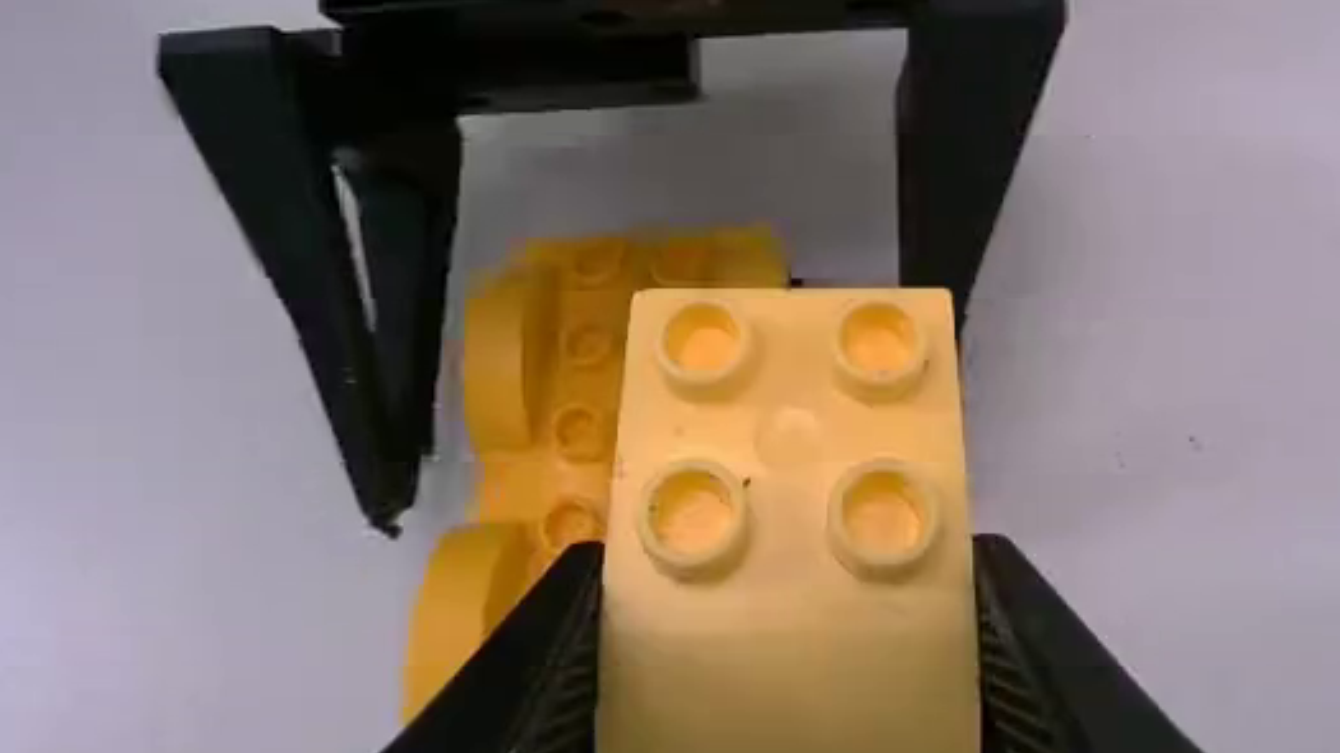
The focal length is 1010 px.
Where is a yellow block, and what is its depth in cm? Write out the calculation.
Pixel: (787, 649)
Edges: (606, 560), (971, 560)
Size in pixels = 971 - 606 = 365 px
Physical size ≈ 3.1 cm
Distance from the camera = focal length × physical size / size in pixels = 1010 × 3.1 / 365 = 8.6 cm
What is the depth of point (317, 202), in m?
0.14
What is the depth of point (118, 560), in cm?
18.4
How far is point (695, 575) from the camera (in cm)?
8.3
